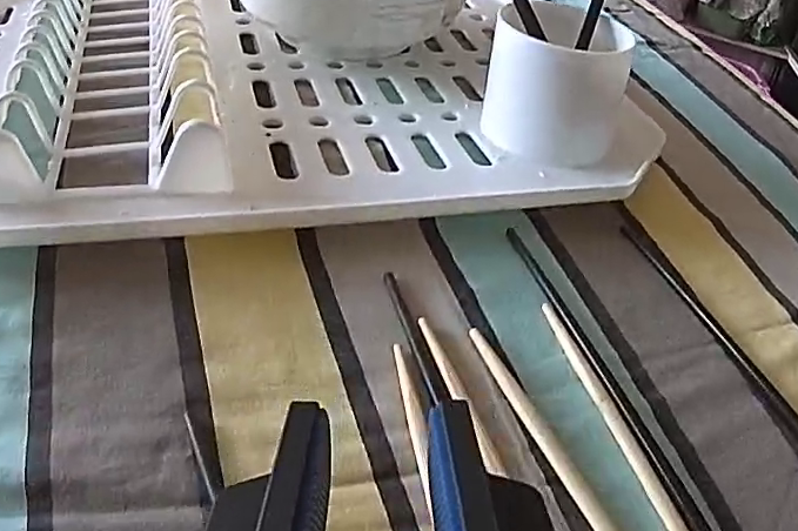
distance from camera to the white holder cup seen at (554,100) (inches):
12
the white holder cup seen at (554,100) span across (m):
0.07
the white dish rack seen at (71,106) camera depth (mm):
330
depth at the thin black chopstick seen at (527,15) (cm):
34
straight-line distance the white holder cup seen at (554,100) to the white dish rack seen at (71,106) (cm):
23
